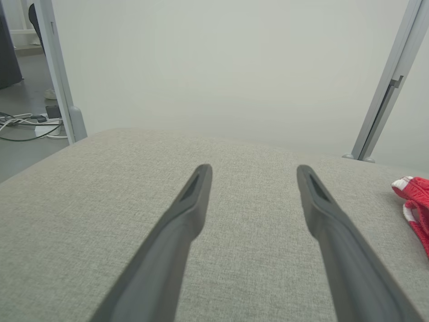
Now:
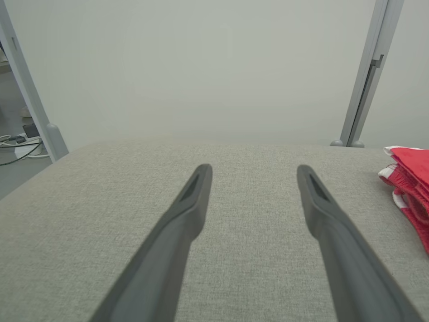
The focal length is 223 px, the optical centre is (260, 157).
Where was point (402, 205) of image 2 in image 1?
[411, 219]
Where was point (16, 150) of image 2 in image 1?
[37, 128]
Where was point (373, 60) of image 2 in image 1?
[392, 80]
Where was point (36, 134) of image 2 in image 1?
[58, 115]
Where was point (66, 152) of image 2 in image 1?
[85, 135]
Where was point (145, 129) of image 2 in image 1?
[163, 122]
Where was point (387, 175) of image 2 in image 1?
[401, 187]
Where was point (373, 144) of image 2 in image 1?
[384, 162]
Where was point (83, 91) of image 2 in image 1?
[110, 80]
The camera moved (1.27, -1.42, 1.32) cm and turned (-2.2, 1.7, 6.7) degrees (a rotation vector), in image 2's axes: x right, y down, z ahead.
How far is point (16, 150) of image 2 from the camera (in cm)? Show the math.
In image 1: (37, 128)
Lens distortion: too large to triangulate
Estimated depth ≈ 99.1 cm
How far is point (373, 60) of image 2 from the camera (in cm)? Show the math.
In image 1: (392, 80)
Lens distortion: small
Without the rotation = (392, 80) rotated by (2.2, -1.7, -6.7) degrees = (375, 57)
Parallax in y = 57 - 60 = -3 px, too small to triangulate
Estimated depth ≈ 60.5 cm
